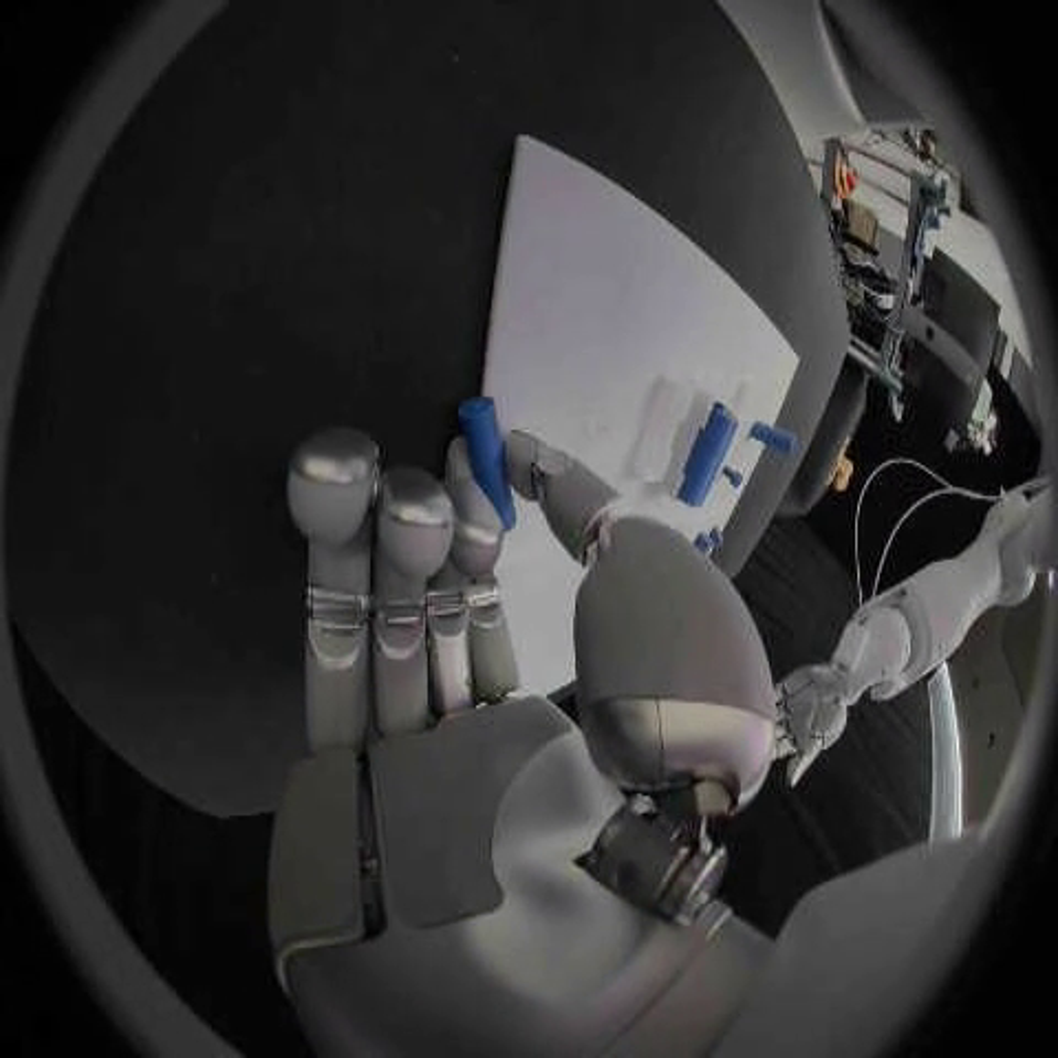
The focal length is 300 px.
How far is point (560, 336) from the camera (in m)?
0.116
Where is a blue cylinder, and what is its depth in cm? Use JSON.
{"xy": [479, 424], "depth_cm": 10.7}
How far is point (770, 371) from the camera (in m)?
0.210
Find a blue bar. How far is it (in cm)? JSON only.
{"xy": [715, 439], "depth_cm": 16.7}
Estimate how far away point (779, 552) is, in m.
1.607
